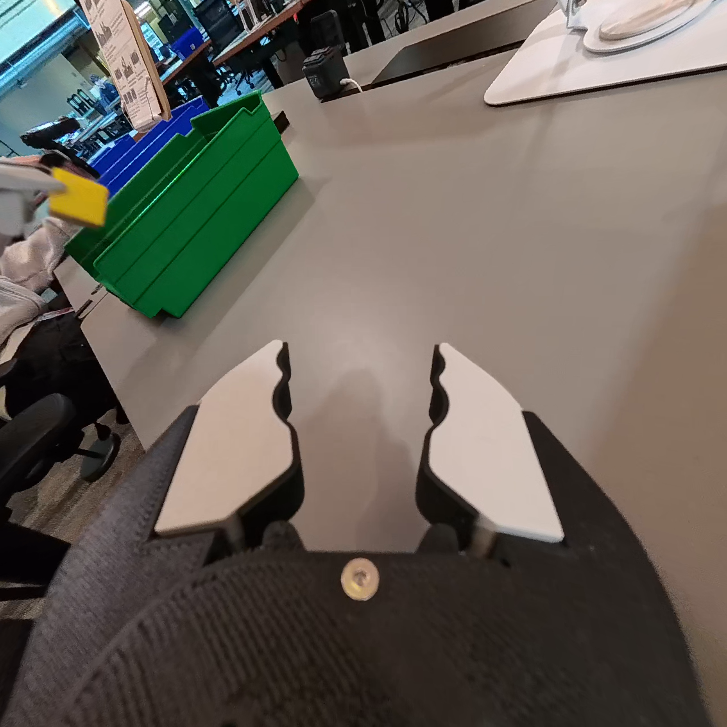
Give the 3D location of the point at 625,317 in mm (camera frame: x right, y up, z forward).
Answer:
(138, 24, 165)

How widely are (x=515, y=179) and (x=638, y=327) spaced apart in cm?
16.2

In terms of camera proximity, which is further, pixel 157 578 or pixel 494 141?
pixel 494 141

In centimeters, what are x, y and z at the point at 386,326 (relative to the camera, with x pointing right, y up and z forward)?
(1.8, 2.8, 23.7)

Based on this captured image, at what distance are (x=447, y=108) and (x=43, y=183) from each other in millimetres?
422

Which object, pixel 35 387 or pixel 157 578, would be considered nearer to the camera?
pixel 157 578

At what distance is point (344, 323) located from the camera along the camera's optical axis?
0.258 metres

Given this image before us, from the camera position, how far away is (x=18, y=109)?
4.421 metres

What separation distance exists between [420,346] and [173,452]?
0.542 feet

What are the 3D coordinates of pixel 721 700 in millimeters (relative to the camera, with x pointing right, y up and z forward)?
(110, -104, 98)

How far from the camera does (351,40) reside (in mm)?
1924

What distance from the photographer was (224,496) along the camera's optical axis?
67 millimetres

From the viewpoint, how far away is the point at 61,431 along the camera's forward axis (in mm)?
316

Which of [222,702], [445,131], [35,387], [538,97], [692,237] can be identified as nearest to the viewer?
[222,702]

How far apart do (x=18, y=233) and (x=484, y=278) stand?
429 mm

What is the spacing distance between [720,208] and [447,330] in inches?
6.14

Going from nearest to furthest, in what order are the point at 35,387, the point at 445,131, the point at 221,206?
the point at 445,131
the point at 221,206
the point at 35,387

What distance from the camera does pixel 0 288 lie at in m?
0.779

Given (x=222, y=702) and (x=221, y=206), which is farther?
(x=221, y=206)

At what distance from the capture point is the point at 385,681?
1.61 inches

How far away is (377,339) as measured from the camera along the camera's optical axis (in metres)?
0.234

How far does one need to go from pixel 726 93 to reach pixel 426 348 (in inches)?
10.12

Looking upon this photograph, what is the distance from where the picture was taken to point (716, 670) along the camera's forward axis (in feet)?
0.331
